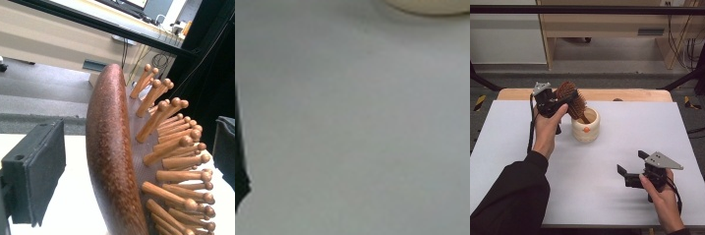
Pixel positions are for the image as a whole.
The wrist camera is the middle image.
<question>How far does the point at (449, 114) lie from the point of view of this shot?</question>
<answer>0.222 metres</answer>
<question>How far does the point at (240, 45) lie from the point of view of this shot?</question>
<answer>0.296 metres</answer>
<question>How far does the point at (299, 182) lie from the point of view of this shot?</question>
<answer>0.214 metres</answer>
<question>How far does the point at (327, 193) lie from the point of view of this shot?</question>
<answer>0.207 metres</answer>
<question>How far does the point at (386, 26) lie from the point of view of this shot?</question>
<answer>0.280 metres</answer>
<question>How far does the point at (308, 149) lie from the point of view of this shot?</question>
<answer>0.226 metres</answer>
